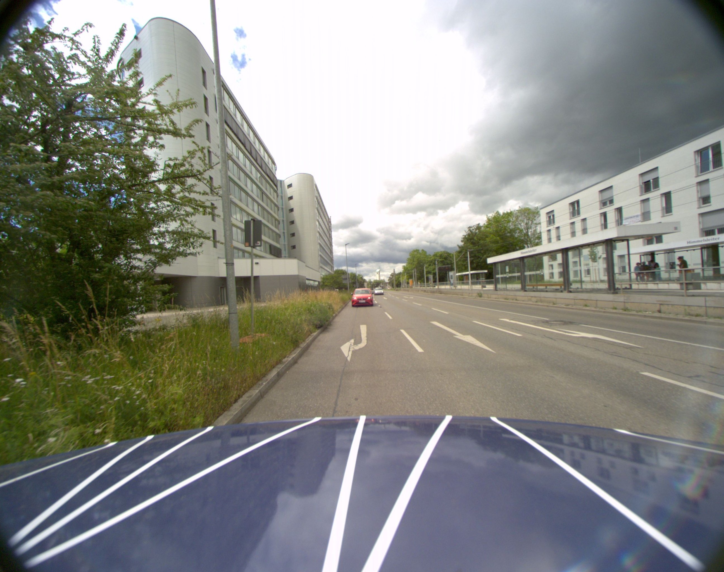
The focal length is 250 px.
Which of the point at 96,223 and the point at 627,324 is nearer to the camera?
the point at 96,223

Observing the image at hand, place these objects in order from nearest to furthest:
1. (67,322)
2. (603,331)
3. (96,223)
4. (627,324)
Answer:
(96,223)
(67,322)
(603,331)
(627,324)

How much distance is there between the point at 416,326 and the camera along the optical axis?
9.53m

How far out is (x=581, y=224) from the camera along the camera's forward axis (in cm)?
3754

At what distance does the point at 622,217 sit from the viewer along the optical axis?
104 ft

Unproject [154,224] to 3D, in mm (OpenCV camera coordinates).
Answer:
(-3647, -1127, 4442)

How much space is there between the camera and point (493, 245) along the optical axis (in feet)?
173

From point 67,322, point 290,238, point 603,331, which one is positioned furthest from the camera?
point 290,238

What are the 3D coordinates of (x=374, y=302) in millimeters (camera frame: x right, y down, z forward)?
(1001, 1203, 22960)

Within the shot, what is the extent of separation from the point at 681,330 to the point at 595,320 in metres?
2.12

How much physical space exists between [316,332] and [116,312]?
4.99m

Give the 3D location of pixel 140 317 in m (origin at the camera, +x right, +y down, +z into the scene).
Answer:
(-4.55, 0.58, 5.19)

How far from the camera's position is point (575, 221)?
38.8m

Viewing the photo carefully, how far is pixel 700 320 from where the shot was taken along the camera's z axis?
776 cm

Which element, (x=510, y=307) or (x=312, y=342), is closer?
(x=312, y=342)

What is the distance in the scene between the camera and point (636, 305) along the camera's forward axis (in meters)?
9.82

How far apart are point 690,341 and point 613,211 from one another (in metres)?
37.9

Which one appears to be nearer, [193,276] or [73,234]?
[73,234]

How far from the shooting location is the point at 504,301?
59.0 feet

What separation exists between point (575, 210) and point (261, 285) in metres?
47.4

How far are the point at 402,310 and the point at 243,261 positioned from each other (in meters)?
26.0

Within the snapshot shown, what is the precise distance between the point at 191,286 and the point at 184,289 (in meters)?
0.73

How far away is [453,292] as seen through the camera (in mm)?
30015
